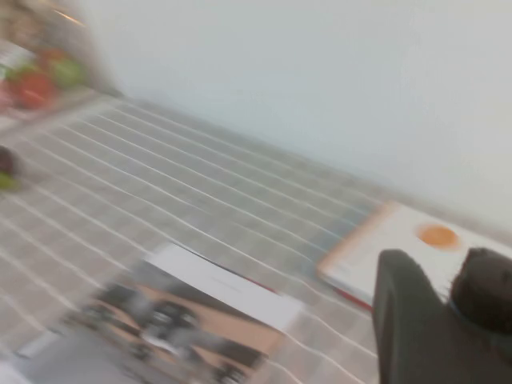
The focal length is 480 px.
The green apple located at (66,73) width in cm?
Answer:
7.6
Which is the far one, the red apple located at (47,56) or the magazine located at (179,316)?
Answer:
red apple
